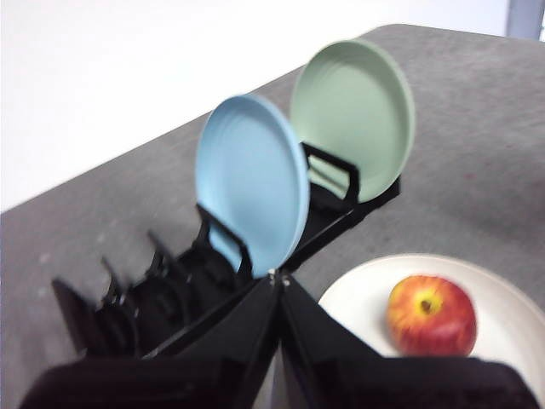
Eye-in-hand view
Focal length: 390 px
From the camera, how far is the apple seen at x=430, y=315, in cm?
30 centimetres.
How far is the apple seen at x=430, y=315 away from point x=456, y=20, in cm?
118 centimetres.
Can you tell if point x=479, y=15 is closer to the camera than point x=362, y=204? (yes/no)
No.
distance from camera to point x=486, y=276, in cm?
37 centimetres.
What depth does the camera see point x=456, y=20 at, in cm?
119 centimetres.
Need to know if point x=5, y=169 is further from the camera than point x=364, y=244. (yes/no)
Yes.
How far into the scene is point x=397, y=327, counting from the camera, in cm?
32 centimetres.
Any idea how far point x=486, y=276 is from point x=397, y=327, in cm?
12 centimetres.
